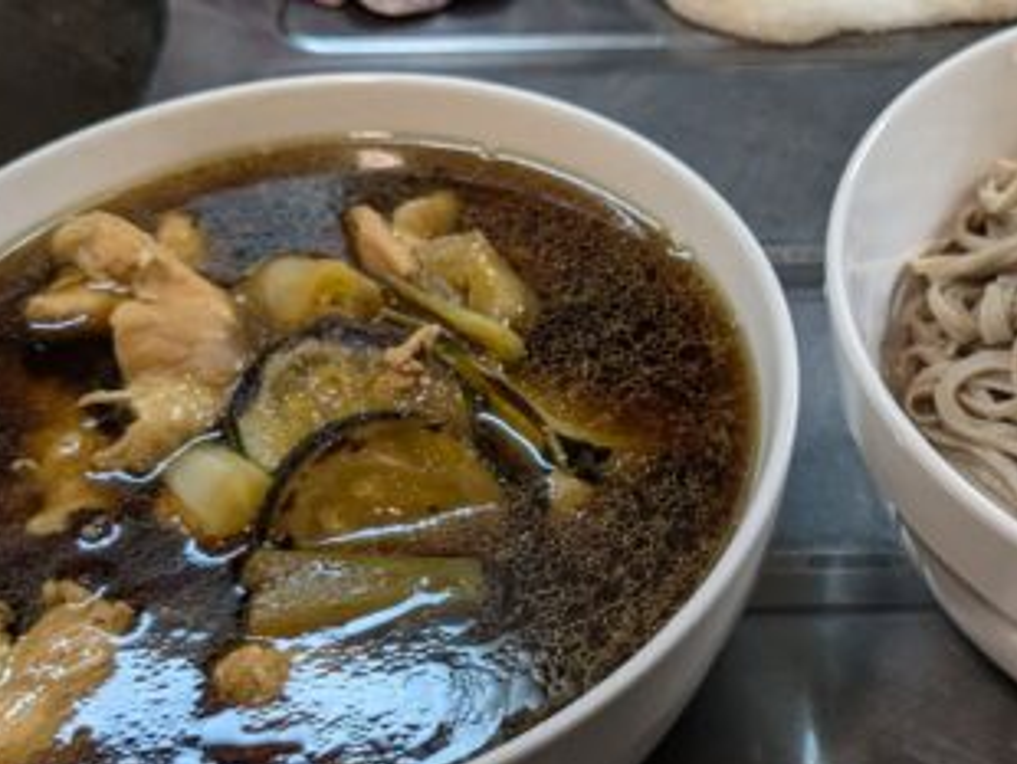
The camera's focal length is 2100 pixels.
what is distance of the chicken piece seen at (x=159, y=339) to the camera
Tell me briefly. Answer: 0.441 meters from the camera.
